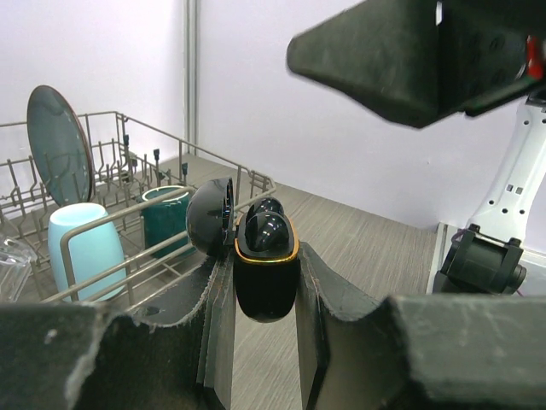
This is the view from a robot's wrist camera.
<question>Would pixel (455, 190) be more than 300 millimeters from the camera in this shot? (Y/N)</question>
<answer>Y</answer>
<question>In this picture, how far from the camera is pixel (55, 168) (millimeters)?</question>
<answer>~564 millimeters</answer>
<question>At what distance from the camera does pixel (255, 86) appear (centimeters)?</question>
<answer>~85.2 centimeters</answer>
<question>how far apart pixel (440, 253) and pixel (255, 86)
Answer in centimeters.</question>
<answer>~58.1 centimeters</answer>
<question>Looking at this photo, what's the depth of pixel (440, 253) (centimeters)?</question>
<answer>~66.0 centimeters</answer>
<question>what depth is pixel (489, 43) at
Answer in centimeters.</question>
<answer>~12.9 centimeters</answer>
